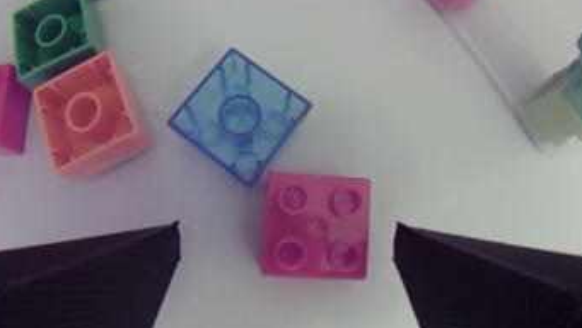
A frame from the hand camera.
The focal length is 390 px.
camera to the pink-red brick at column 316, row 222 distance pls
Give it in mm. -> 111
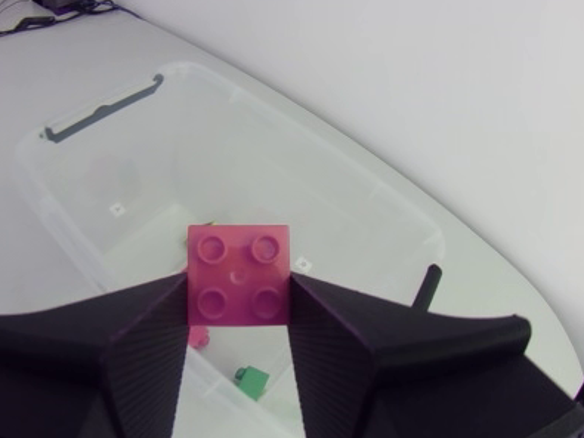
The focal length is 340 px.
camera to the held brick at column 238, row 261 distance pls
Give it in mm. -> 97
